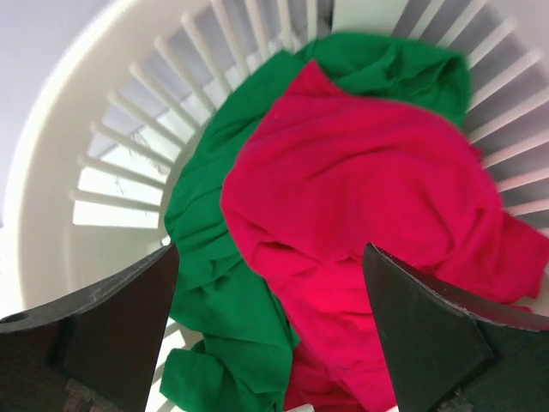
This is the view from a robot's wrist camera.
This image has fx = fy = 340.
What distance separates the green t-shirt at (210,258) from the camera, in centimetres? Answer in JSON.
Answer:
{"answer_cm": 25.0}
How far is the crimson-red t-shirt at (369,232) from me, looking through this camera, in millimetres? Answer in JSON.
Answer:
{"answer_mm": 222}
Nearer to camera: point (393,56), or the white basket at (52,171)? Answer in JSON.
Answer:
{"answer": "white basket at (52,171)"}
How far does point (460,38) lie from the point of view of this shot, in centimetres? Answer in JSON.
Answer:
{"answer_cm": 22.3}
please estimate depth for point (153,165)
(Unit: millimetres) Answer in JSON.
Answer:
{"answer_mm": 284}
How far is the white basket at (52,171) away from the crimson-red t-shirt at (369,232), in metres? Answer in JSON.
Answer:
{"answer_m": 0.194}
